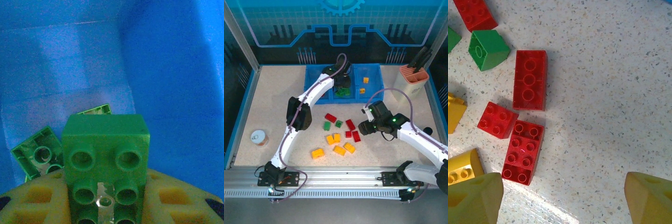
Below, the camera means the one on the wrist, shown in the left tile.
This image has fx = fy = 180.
Input: From the camera's perspective on the wrist, up or down to point at the green brick seen at x=106, y=149?
Output: Direction: up.
